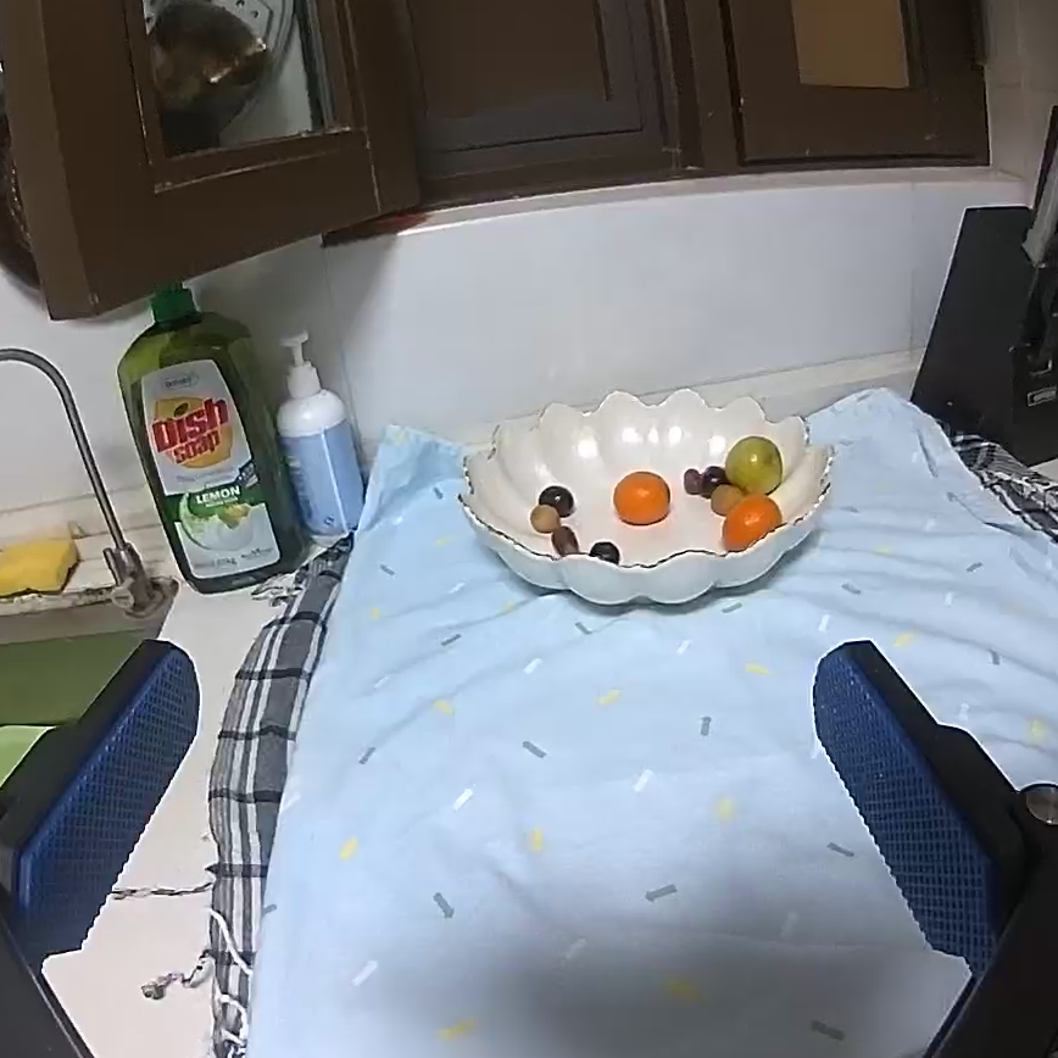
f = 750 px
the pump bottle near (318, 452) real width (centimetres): 6
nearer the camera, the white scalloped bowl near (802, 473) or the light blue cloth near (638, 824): light blue cloth
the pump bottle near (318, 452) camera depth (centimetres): 60
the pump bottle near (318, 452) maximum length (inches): 7
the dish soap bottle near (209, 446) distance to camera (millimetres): 540
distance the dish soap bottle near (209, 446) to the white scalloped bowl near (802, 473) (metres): 0.46
